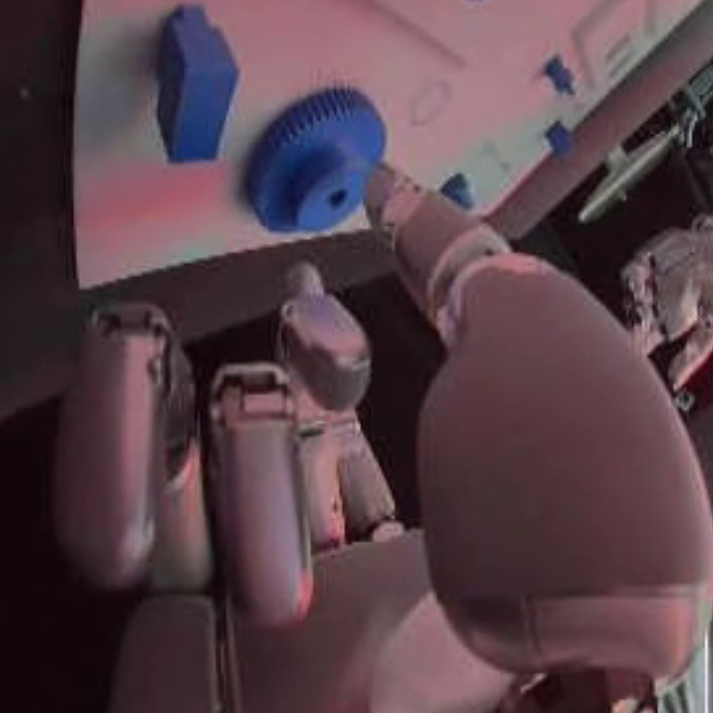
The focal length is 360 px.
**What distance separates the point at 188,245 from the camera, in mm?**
The point at 188,245 sits about 141 mm away.

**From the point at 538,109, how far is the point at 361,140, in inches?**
I get 6.9 in.

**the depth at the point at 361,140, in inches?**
Its depth is about 5.0 in.

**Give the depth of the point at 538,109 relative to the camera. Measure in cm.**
It's 21.4 cm away.

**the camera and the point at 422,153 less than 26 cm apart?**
Yes

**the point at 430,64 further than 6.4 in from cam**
No

